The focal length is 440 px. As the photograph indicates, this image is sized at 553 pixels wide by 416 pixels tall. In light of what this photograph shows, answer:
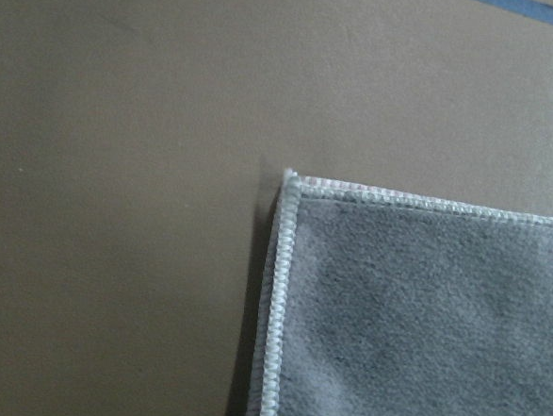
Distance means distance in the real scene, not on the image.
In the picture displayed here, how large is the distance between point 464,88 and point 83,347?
0.190 m

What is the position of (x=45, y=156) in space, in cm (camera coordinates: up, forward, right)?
(1.9, 15.6, -8.3)

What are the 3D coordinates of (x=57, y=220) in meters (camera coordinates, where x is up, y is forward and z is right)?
(-0.004, 0.154, -0.078)

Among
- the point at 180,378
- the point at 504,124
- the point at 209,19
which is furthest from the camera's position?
the point at 504,124

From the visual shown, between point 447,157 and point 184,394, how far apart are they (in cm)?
14.4

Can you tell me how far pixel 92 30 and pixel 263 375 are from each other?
0.475 ft

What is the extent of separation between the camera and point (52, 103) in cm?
16.0

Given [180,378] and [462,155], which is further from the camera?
[462,155]

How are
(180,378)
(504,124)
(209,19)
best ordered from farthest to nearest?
(504,124) > (209,19) > (180,378)

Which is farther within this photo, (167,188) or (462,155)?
(462,155)

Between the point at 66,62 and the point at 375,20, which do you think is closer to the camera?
the point at 66,62

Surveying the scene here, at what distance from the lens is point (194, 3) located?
0.178 m

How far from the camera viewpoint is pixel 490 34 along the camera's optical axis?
8.17 inches

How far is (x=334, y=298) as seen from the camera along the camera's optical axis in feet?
0.557

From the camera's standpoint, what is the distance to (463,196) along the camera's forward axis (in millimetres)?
190

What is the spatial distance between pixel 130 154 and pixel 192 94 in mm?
34

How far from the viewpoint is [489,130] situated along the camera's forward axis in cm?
19.8

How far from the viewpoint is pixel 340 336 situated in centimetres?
16.8

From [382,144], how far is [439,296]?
0.066 metres

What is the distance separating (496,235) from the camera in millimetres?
189

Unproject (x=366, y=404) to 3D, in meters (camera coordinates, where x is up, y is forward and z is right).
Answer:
(-0.074, 0.166, 0.034)

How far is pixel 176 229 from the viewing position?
163mm

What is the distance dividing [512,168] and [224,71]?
13.4cm
